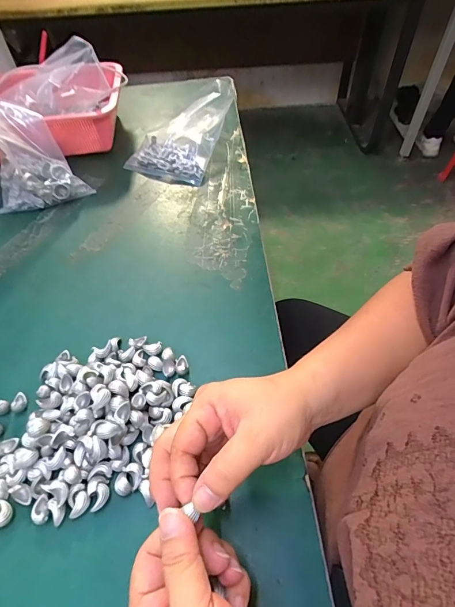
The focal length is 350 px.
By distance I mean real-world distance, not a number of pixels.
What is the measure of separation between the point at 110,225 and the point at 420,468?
455 mm

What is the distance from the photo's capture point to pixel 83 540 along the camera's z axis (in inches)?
10.64

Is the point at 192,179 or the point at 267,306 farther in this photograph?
the point at 192,179

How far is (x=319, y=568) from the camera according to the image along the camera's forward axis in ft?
0.822

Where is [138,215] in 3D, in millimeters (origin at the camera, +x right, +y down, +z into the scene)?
(-129, -128, 509)

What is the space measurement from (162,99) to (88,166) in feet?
0.861

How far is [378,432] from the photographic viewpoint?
0.236m

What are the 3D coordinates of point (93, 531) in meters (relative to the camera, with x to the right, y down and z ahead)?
(-0.105, 0.178, 0.273)

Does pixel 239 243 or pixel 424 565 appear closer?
pixel 424 565

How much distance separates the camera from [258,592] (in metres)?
0.246

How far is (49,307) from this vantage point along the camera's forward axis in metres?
0.417

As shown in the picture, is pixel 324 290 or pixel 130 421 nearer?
pixel 130 421

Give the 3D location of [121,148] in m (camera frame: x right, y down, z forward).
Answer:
(-0.187, -0.274, 0.618)

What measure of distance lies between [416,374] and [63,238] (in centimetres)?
46.0

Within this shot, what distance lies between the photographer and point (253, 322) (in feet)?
1.263

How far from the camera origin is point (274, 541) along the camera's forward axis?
26.3 centimetres

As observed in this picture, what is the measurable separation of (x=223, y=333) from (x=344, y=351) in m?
0.147

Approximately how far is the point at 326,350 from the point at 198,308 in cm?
17.2

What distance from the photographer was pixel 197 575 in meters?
0.186

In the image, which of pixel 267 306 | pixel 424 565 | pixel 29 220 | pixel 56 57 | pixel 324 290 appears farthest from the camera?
pixel 324 290

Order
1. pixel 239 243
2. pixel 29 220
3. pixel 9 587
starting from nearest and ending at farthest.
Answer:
pixel 9 587 < pixel 239 243 < pixel 29 220

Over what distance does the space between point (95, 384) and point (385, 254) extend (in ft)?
4.610

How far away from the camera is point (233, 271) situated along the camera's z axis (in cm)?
43.0
